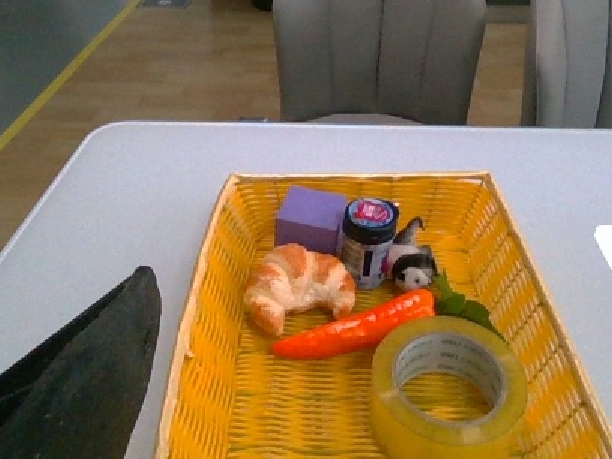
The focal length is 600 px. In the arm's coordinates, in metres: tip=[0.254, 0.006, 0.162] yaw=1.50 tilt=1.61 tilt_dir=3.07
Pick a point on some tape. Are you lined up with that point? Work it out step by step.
Tape: at (438, 452)
Spot straight below the gripper: below the image
Error right in the image ≈ 0.064 m
Error up in the image ≈ 0.175 m
Image right, in the arm's axes = (cos(yaw), sin(yaw)) = (cos(1.50), sin(1.50)) = (0.071, 0.997)
Image up, in the arm's axes = (-sin(yaw), cos(yaw)) = (-0.997, 0.071)
Move = error right · image right + error up · image up = 0.064 · (0.071, 0.997) + 0.175 · (-0.997, 0.071) = (-0.170, 0.076) m
Target = tip + move = (0.254, 0.006) + (-0.170, 0.076) = (0.084, 0.082) m
Length of the move = √((-0.170)² + 0.076²) = 0.186 m
Lined up (within 0.02 m)? 0.186 ≥ 0.02, so no
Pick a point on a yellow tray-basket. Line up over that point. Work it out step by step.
Yellow tray-basket: at (266, 435)
Spot straight below the gripper: below the image
Error right in the image ≈ -0.052 m
Error up in the image ≈ 0.210 m
Image right, in the arm's axes = (cos(yaw), sin(yaw)) = (cos(1.50), sin(1.50)) = (0.071, 0.997)
Image up, in the arm's axes = (-sin(yaw), cos(yaw)) = (-0.997, 0.071)
Move = error right · image right + error up · image up = -0.052 · (0.071, 0.997) + 0.210 · (-0.997, 0.071) = (-0.213, -0.037) m
Target = tip + move = (0.254, 0.006) + (-0.213, -0.037) = (0.041, -0.031) m
Length of the move = √((-0.213)² + (-0.037)²) = 0.216 m
Lined up before moving (within 0.02 m)? 0.216 ≥ 0.02, so no
